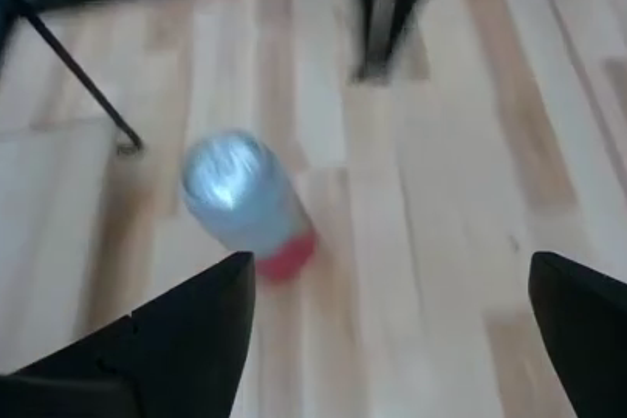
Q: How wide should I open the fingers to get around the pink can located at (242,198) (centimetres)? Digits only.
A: 6.2
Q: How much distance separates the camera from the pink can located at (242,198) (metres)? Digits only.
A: 0.307
